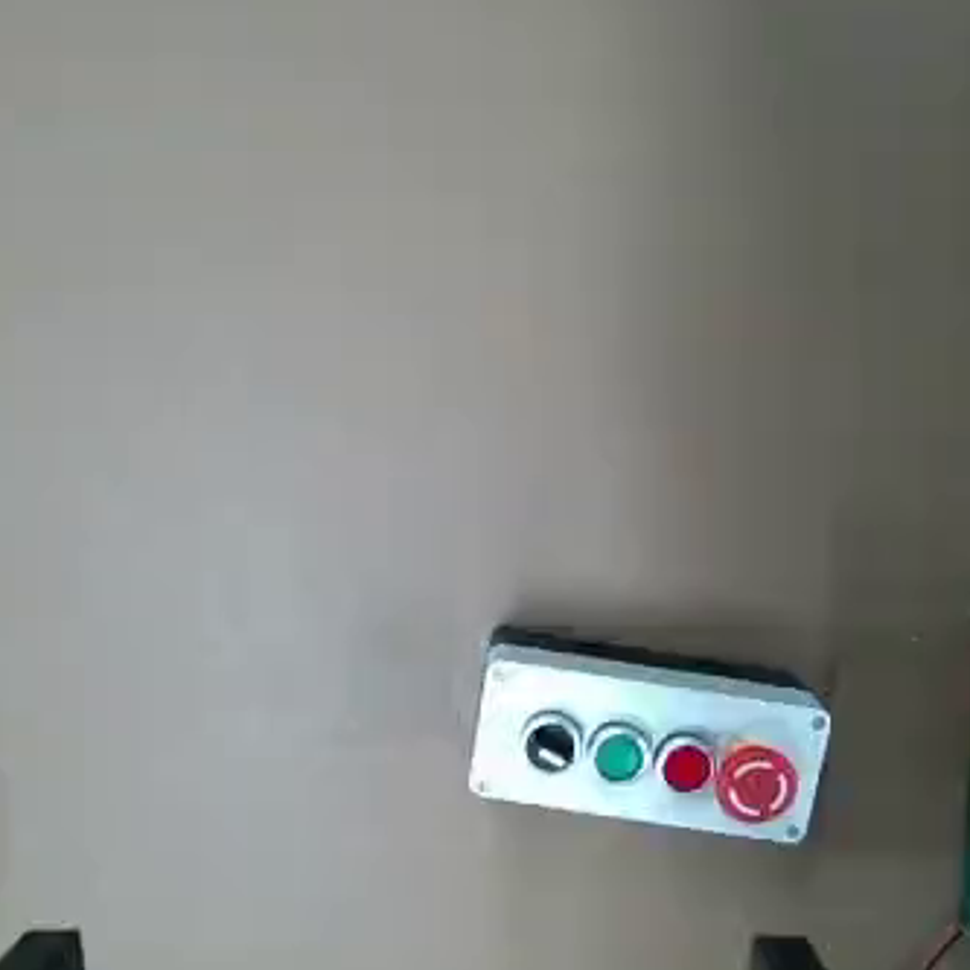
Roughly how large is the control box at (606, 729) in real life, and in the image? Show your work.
Real span ≈ 17.0 cm
Endpoints: (478, 710), (821, 763)
Apparent span = √((821 − 478)² + (763 − 710)²) = 347 px
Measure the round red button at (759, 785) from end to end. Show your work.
Real span ≈ 3.7 cm
Endpoints: (718, 785), (796, 785)
Apparent span = 796 − 718 = 78 px
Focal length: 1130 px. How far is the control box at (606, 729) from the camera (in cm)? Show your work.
Distance = focal length × real span ÷ apparent span = 1130 × 17.0 ÷ 347 = 55.4 cm
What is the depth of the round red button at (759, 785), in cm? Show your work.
Distance = focal length × real span ÷ apparent span = 1130 × 3.7 ÷ 78 = 53.6 cm
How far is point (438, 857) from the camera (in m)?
0.641
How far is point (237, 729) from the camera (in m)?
0.626
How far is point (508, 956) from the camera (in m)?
0.653
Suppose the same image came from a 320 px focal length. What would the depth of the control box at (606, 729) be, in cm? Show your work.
Distance = focal length × real span ÷ apparent span = 320 × 17.0 ÷ 347 = 15.7 cm
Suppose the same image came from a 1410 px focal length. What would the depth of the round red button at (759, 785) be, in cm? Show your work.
Distance = focal length × real span ÷ apparent span = 1410 × 3.7 ÷ 78 = 66.9 cm
